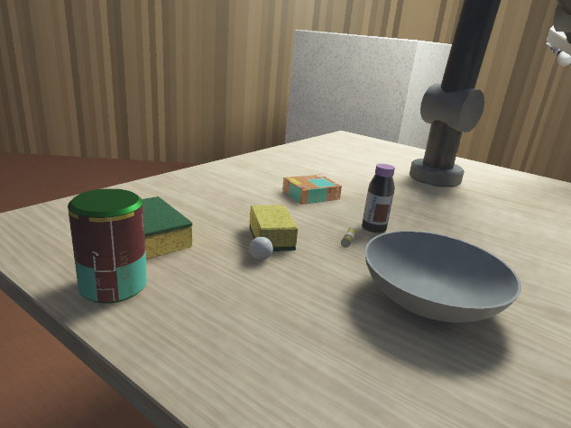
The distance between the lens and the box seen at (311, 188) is 0.78 meters.
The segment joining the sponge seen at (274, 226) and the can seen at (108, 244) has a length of 0.23 meters.
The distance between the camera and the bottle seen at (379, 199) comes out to 0.67 meters.
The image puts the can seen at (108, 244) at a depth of 0.43 meters.
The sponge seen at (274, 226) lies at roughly 0.59 meters from the camera.
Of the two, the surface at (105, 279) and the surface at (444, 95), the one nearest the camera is the surface at (105, 279).
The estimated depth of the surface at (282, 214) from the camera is 0.64 meters.
